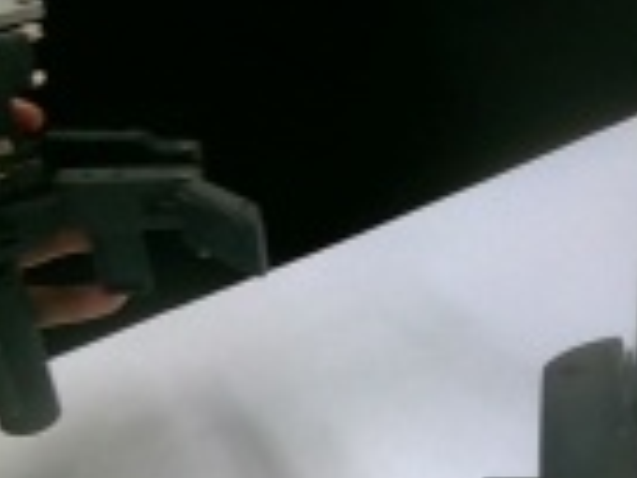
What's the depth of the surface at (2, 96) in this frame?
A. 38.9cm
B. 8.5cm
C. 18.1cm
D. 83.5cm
A.
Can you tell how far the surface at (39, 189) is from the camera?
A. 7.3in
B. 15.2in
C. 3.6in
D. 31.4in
B.
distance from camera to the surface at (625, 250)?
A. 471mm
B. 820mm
A.
